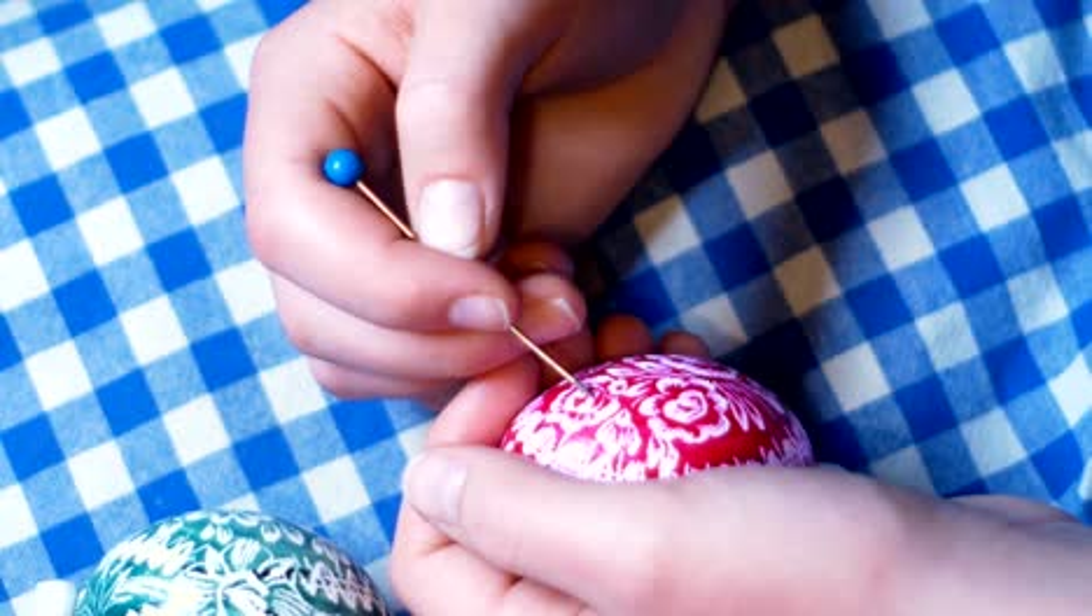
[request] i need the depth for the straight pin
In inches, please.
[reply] The camera is 15in from the straight pin.
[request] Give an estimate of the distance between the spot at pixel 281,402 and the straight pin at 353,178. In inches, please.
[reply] I'd say 3in.
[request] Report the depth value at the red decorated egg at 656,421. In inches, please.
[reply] Approximately 14in.
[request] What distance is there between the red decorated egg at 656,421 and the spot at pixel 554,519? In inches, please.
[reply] The distance is about 1in.
